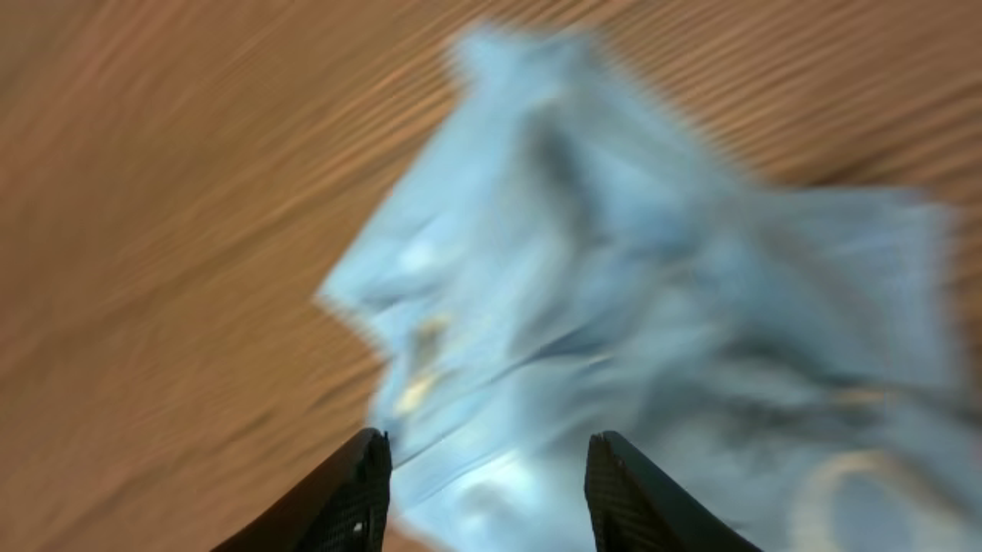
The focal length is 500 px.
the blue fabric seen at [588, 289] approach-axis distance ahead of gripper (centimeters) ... 11
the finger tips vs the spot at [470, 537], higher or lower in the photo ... higher
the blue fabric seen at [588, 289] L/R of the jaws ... right
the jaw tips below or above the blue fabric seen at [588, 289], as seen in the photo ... below
